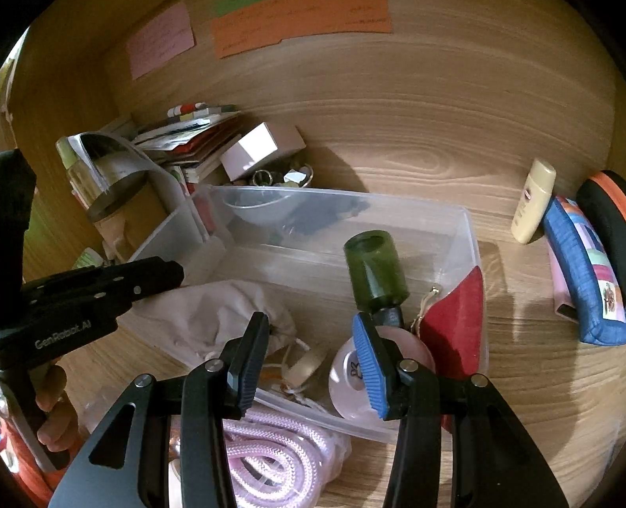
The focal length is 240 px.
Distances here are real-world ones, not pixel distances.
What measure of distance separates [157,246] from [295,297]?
13.7 cm

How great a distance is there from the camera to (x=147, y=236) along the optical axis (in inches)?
8.88

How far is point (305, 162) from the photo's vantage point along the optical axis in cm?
29.5

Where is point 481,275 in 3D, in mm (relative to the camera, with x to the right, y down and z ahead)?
(80, 10, 95)

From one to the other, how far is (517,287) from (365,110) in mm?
245

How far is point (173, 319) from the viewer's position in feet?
0.41

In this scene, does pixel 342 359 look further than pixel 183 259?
No

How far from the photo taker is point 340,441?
0.10m

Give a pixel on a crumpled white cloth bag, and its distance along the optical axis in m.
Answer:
(218, 309), 0.138 m

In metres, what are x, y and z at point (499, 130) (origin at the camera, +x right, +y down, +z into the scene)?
(0.205, -0.137, 0.182)

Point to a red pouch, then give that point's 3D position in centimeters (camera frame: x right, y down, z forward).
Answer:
(458,324), at (7.2, 3.4, 10.1)

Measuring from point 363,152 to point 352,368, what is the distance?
237mm

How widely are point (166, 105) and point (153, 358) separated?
13.80 inches

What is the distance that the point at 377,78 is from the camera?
0.652 ft

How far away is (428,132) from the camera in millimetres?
222

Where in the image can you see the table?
(529, 372)

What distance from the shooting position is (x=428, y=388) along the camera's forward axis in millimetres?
62

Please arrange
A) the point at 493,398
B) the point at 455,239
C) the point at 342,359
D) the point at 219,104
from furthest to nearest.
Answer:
the point at 219,104, the point at 455,239, the point at 342,359, the point at 493,398

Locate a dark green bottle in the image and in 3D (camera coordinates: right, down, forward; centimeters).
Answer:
[376, 265], at (4.3, 0.8, 16.4)

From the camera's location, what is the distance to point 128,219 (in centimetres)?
19.9

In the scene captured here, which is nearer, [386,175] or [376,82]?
[376,82]
